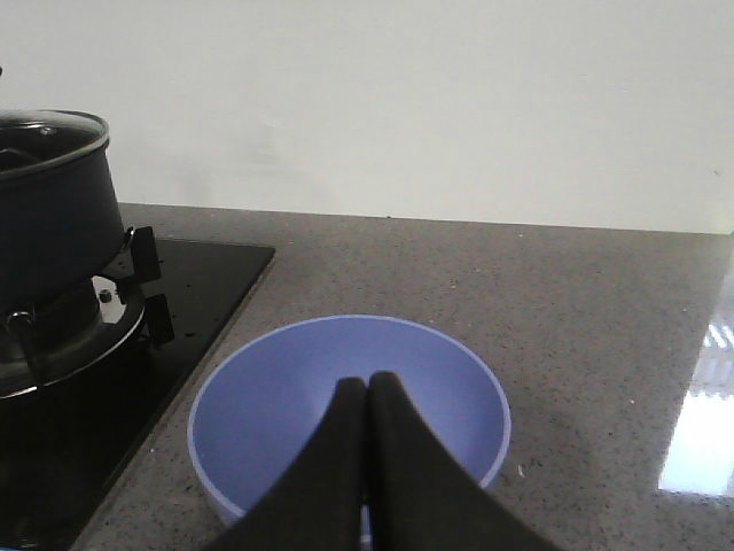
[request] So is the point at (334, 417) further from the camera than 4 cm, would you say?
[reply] yes
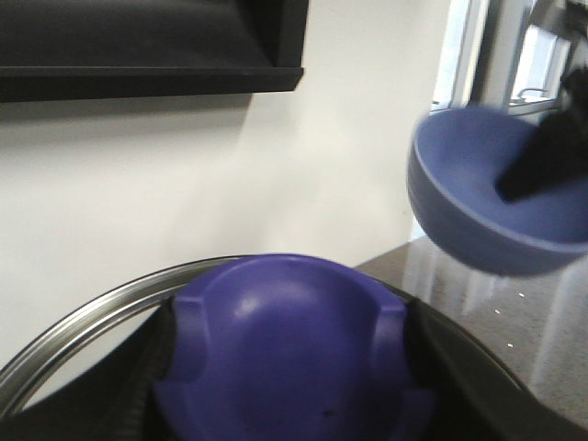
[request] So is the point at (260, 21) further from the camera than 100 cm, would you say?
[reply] no
